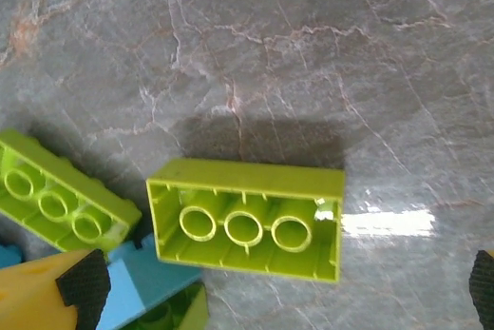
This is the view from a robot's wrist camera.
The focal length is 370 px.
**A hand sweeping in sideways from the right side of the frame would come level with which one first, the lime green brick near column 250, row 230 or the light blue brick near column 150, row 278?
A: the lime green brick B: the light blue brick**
A

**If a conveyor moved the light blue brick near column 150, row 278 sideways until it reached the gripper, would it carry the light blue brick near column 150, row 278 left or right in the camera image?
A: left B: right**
B

